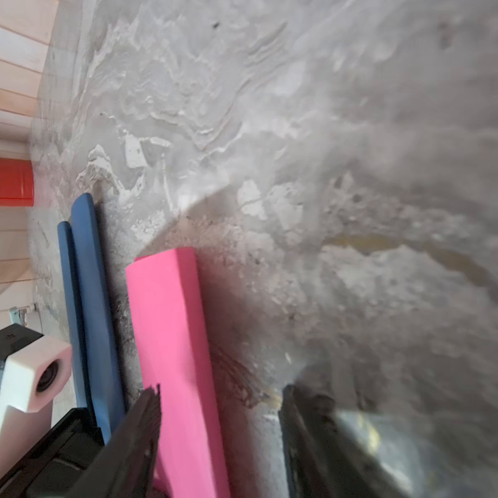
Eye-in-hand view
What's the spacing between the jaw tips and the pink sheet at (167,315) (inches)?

2.0

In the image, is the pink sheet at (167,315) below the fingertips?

no

